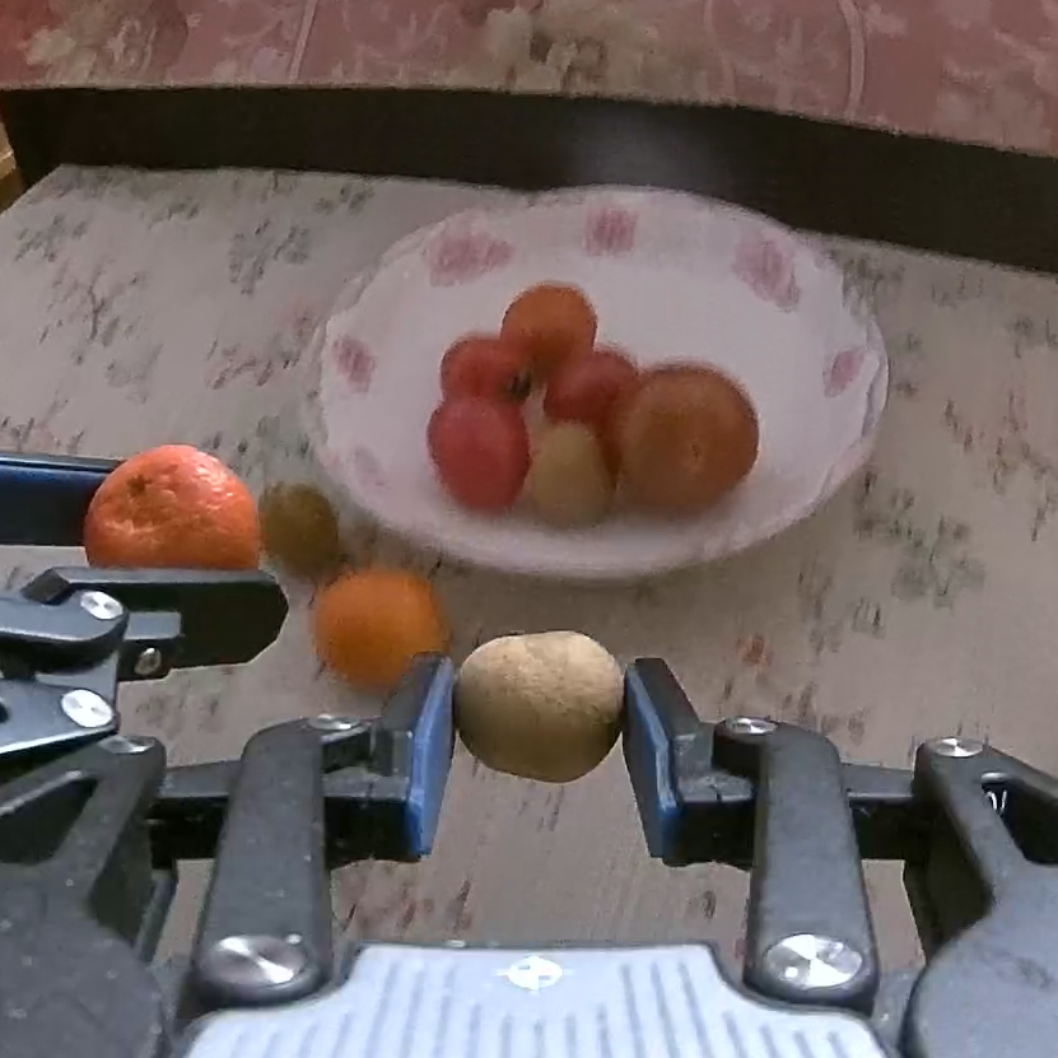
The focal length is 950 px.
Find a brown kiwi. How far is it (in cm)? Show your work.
Pixel: (540, 705)
Edges: (539, 633), (539, 781)
Span in pixels = 781 - 633 = 148 px
Actual span ≈ 2.2 cm
Distance = focal length · actual span / span in pixels = 950 · 2.2 / 148 = 14.1 cm
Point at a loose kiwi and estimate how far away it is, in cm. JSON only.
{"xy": [302, 527], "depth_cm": 26.8}
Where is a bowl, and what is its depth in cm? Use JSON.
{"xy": [830, 340], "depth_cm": 30.0}
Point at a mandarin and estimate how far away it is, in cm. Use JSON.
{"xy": [171, 512], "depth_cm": 16.7}
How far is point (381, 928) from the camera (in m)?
0.20
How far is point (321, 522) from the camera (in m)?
0.27
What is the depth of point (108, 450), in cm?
32.1
